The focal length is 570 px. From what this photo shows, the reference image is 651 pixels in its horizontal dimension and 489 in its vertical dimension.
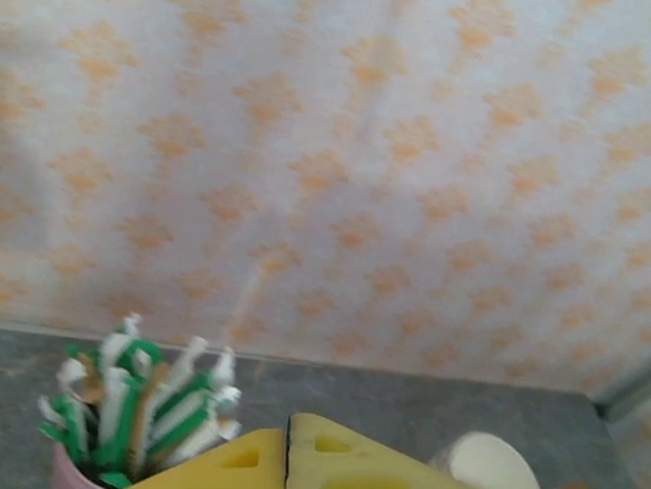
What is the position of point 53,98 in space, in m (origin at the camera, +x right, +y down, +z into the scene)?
(-0.227, -0.123, 0.455)

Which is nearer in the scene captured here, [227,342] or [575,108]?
[575,108]

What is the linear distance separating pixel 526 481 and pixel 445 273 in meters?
0.243

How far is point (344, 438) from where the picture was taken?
3.25 inches

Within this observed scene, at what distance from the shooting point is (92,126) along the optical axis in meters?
0.479

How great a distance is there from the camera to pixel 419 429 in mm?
747

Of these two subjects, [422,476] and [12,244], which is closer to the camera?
[422,476]

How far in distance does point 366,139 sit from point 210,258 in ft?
0.709

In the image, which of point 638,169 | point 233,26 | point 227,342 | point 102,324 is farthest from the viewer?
point 227,342

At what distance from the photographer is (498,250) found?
0.665 metres

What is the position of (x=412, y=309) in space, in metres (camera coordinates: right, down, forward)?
(0.109, 0.081, 0.722)

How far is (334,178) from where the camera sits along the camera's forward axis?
1.830 ft

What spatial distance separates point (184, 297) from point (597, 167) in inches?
18.40

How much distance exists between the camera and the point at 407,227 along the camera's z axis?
2.031 ft

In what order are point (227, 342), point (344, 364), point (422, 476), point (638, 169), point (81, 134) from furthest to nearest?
point (344, 364) > point (227, 342) > point (638, 169) > point (81, 134) > point (422, 476)

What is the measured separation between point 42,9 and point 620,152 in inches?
21.33

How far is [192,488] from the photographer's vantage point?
0.231 feet

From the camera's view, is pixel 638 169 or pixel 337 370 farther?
pixel 337 370

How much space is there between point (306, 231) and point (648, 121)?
34.9 centimetres

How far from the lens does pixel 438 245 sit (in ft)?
2.119

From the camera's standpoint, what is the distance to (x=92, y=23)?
1.369 ft

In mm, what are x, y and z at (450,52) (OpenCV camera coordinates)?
(105, -161, 478)

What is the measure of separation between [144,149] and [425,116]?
0.847 ft
